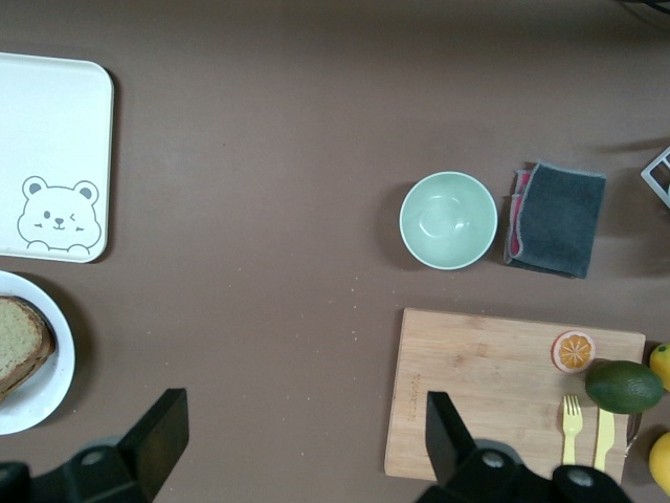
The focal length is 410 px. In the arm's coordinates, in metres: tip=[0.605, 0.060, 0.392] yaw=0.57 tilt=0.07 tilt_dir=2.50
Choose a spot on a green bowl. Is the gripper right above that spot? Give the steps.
Green bowl: at (447, 212)
Going straight down, the gripper lands at: (334, 282)
Error right in the picture ≈ 0.150 m
Error up in the picture ≈ 0.094 m
Picture right, in the arm's axes = (cos(yaw), sin(yaw)) = (cos(0.57), sin(0.57)) = (0.842, 0.540)
Picture up, in the arm's axes = (-sin(yaw), cos(yaw)) = (-0.540, 0.842)
Move = error right · picture right + error up · picture up = 0.150 · (0.842, 0.540) + 0.094 · (-0.540, 0.842) = (0.076, 0.160) m
Goal = tip + move = (0.605, 0.060) + (0.076, 0.160) = (0.681, 0.220) m
Distance to move = √(0.076² + 0.160²) = 0.177 m
Lined up (within 0.02 m)? 0.177 ≥ 0.02, so no
